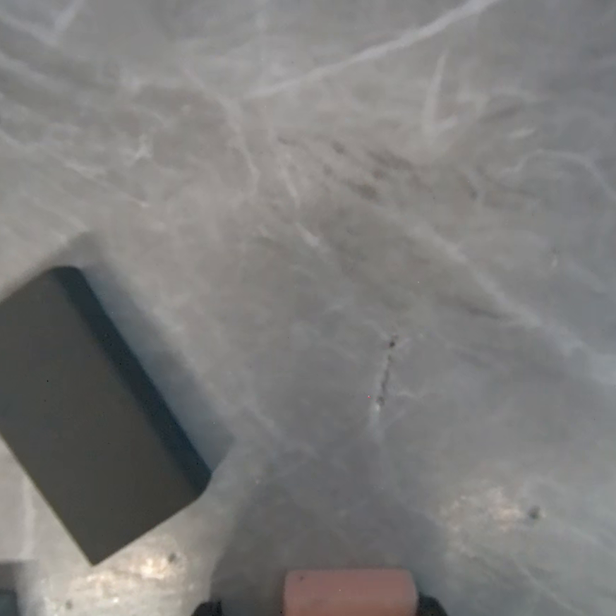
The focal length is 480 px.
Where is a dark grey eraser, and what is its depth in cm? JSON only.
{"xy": [49, 370], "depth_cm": 8.1}
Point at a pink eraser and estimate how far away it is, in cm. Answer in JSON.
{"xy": [345, 610], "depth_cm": 8.8}
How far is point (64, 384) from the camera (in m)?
0.08
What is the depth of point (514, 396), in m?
0.09
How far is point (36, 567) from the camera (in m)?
0.10
